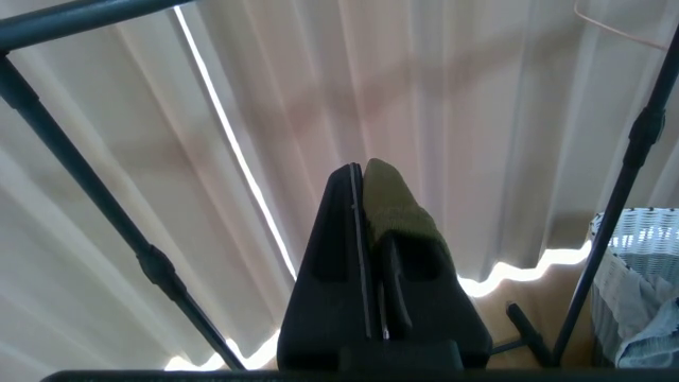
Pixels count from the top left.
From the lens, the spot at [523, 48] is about 694 millimeters away.
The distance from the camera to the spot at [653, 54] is 771 millimeters.
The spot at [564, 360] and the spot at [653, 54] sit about 812 millimeters from each other.
